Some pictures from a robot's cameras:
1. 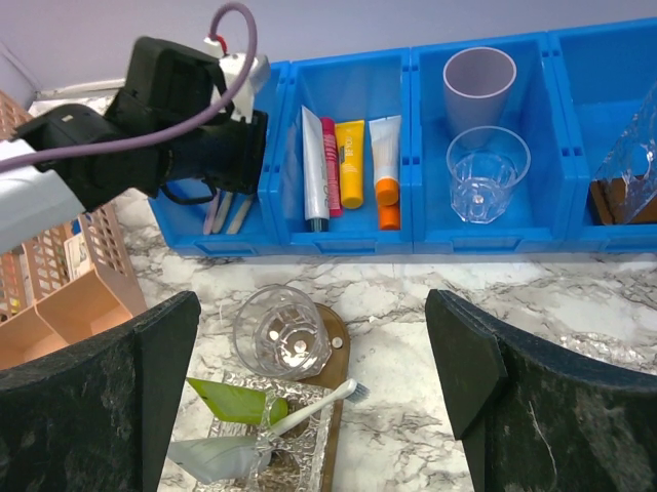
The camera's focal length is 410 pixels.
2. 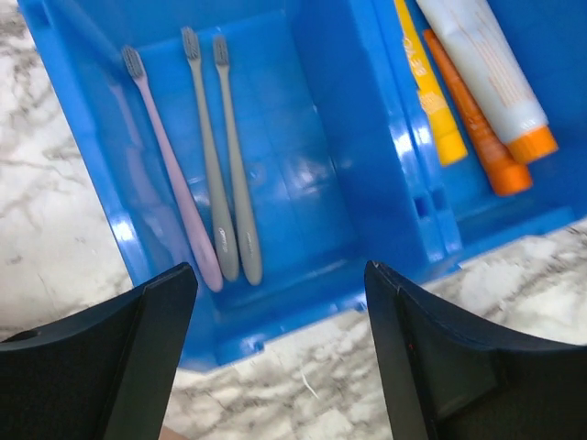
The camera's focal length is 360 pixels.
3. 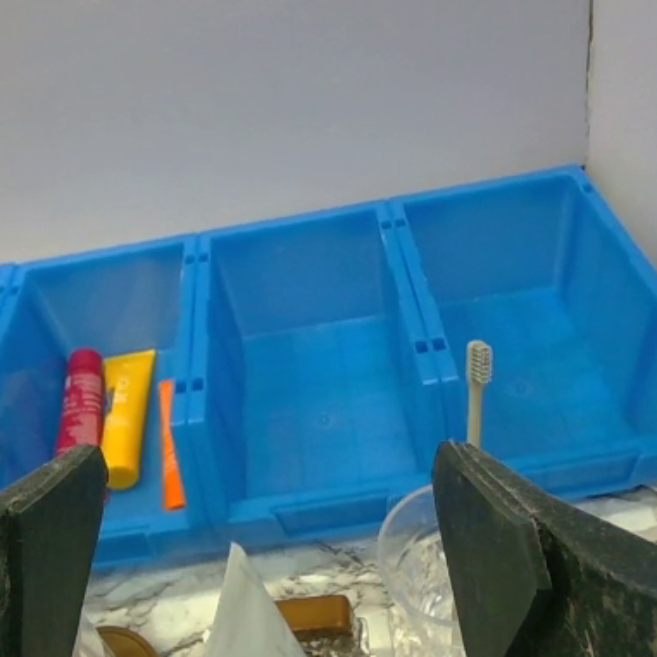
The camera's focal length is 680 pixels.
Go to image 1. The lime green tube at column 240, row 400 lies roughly 21.5 cm from the fingertips.
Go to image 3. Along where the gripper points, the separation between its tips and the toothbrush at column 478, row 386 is 13.6 cm.
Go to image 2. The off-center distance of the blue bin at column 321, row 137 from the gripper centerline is 2.8 cm right.
